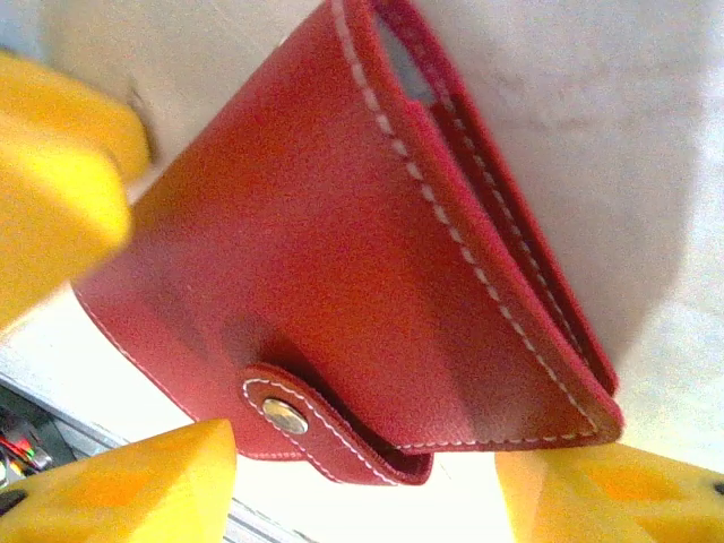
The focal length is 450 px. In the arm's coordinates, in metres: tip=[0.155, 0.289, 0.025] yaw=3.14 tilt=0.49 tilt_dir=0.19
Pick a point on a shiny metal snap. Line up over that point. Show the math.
Shiny metal snap: pixel (279, 413)
Going straight down, the gripper lands at: (363, 440)
Error right in the picture ≈ -0.014 m
Error up in the picture ≈ 0.010 m
Picture right, in the arm's axes = (cos(yaw), sin(yaw)) = (cos(3.14), sin(3.14)) = (-1.000, 0.002)
Picture up, in the arm's axes = (-sin(yaw), cos(yaw)) = (-0.002, -1.000)
Move = error right × picture right + error up × picture up = -0.014 × (-1.000, 0.002) + 0.010 × (-0.002, -1.000) = (0.014, -0.010) m
Target = tip + move = (0.155, 0.289) + (0.014, -0.010) = (0.169, 0.279) m
Distance to move = √(0.014² + (-0.010)²) = 0.017 m
Lined up already (within 0.02 m)? 0.017 < 0.02, so yes
